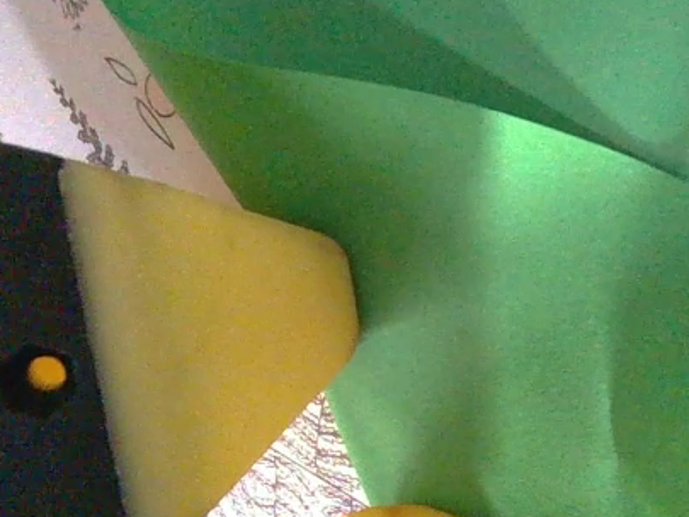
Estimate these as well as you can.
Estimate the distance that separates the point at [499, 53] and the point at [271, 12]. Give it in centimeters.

3.1

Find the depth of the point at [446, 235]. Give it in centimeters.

7.6

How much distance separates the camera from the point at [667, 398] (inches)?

2.5

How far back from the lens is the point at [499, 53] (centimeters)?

6.8

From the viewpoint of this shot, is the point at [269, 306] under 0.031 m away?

No

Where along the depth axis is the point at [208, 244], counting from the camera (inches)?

2.5

